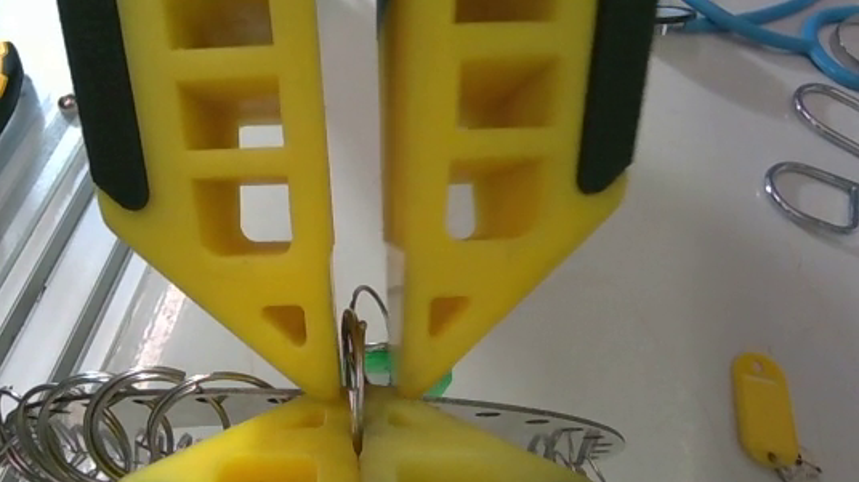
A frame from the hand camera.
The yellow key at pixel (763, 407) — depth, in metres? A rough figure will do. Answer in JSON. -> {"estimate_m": 0.26}
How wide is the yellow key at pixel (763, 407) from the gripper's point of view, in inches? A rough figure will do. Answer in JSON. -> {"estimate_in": 1}
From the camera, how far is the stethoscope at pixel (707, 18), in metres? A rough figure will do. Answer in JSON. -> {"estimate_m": 0.37}
